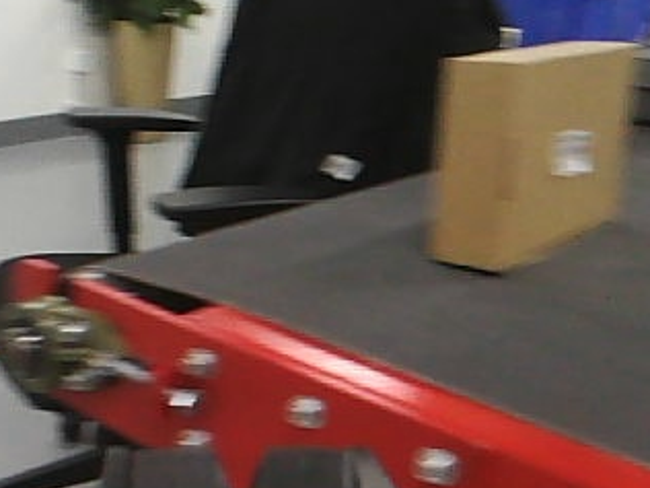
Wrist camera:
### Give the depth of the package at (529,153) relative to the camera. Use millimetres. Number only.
751

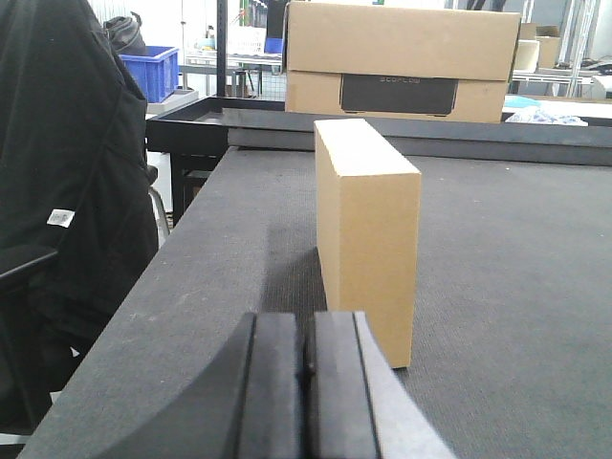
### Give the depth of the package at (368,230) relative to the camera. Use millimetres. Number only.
306

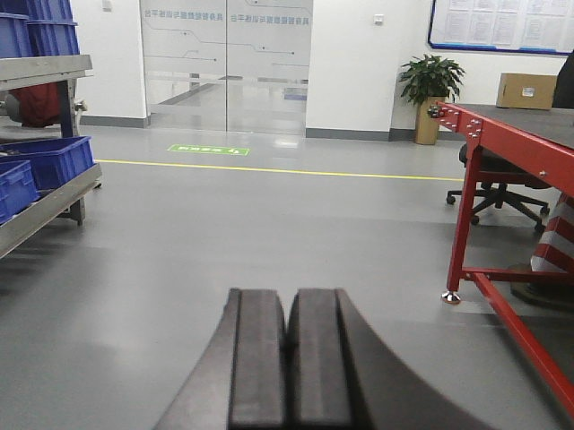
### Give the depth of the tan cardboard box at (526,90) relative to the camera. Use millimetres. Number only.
1961

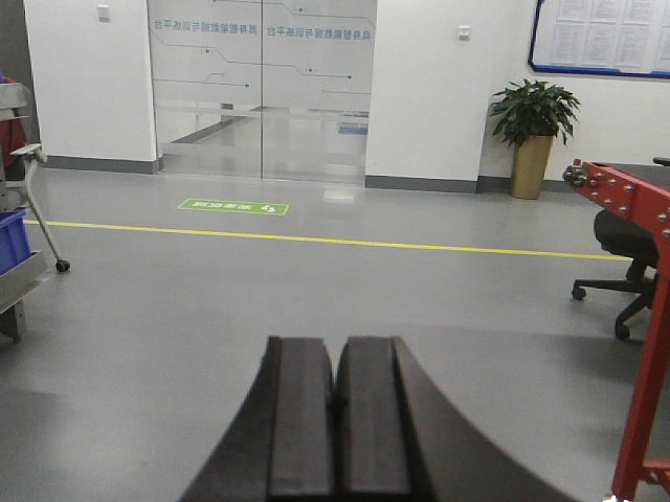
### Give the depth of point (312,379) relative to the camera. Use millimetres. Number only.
97

